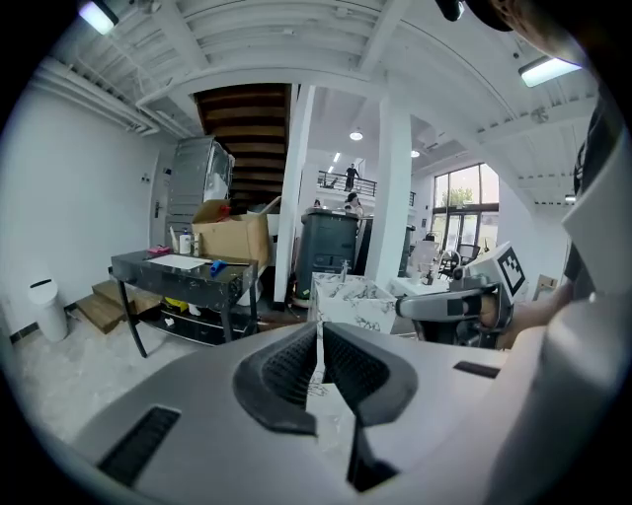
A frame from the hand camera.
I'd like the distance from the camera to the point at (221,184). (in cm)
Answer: Around 143.0 cm.
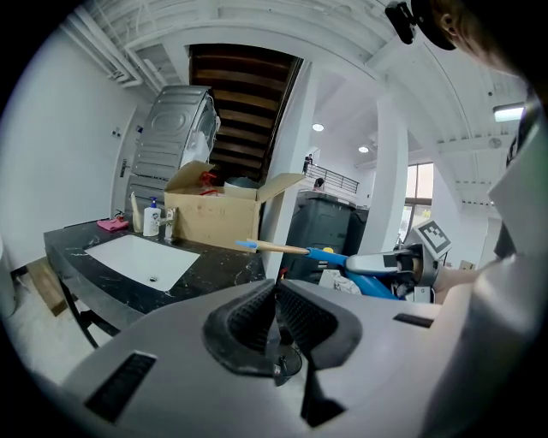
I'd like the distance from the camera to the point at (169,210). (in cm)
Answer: Around 54.0 cm.
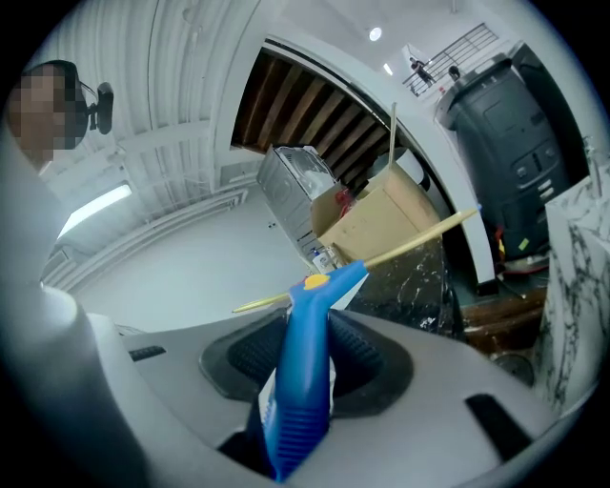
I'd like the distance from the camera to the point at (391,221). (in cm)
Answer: Around 50.7 cm.
